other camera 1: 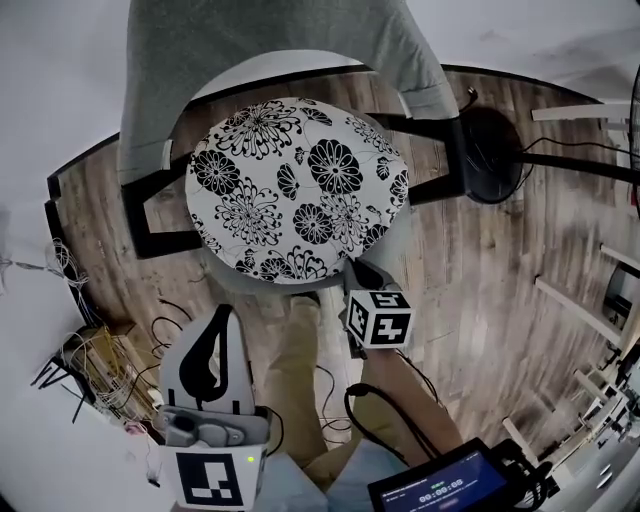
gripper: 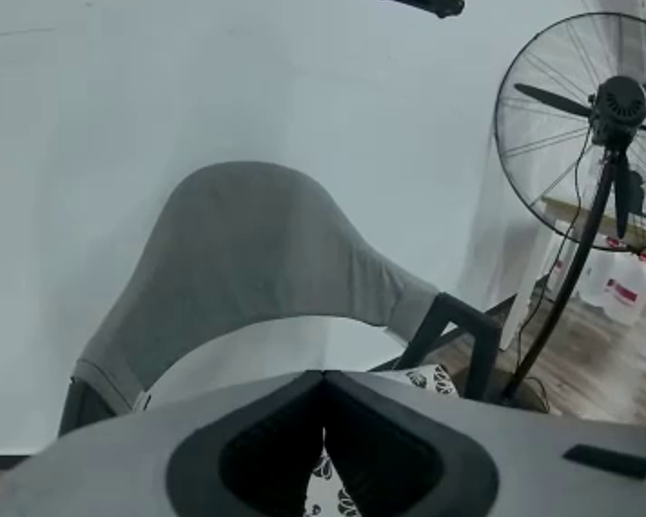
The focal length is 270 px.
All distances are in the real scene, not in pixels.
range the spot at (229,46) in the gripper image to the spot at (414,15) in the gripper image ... 47.7 cm
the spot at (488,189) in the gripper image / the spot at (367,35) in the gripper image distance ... 77.3 cm
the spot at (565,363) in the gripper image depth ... 111.2 cm
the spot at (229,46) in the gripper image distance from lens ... 37.6 cm
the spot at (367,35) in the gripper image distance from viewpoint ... 48.4 cm
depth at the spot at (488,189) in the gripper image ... 96.8 cm
